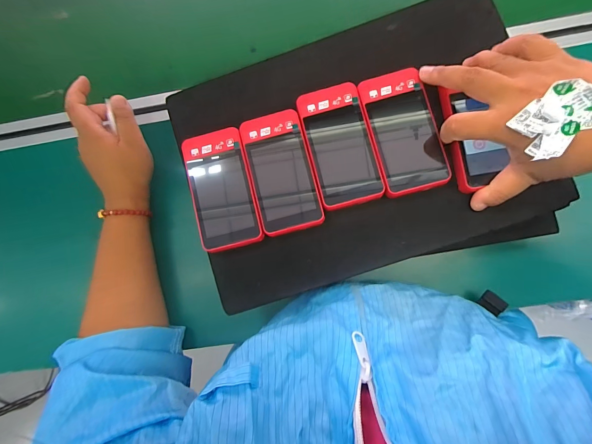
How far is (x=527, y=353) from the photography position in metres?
0.199

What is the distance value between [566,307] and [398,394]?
1.529 ft

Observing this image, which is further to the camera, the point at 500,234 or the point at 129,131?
the point at 129,131

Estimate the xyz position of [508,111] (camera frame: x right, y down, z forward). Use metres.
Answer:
(0.164, -0.085, 0.229)

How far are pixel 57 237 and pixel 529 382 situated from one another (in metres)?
0.658

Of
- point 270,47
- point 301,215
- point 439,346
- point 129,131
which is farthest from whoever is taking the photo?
point 270,47

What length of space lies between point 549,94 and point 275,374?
283 mm

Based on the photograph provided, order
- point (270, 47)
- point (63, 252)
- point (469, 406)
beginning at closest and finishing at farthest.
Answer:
point (469, 406) → point (270, 47) → point (63, 252)

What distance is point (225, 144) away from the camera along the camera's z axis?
0.302 meters

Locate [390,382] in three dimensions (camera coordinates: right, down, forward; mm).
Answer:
(66, 112, 208)

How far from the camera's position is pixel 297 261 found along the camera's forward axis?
0.974 ft

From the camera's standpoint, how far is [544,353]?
197mm

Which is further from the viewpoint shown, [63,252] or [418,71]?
[63,252]

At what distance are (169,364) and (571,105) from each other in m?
0.420

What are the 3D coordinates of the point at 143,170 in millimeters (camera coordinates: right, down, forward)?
(-184, -62, 359)

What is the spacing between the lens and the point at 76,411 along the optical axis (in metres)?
0.256

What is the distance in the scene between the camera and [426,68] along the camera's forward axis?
11.13 inches

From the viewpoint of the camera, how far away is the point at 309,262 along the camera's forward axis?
29.3cm

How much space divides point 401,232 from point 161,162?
0.297 metres

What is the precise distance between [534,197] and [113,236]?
439mm

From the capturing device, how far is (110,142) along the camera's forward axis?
0.333m

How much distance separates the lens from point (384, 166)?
28.8 centimetres

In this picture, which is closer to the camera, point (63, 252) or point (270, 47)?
point (270, 47)
